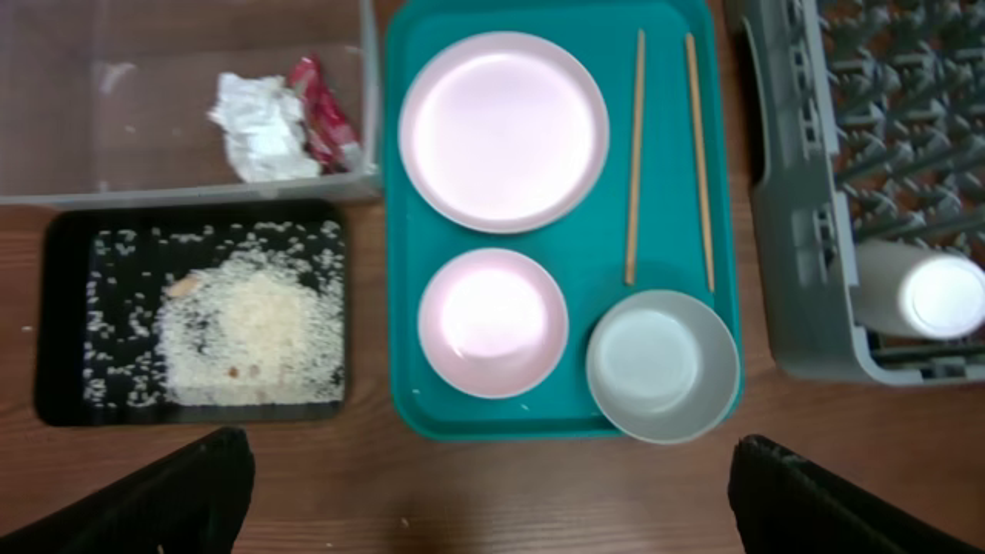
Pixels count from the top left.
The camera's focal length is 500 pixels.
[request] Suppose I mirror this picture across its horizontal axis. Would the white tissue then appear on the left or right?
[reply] left
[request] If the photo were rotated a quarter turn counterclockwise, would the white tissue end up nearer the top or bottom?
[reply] bottom
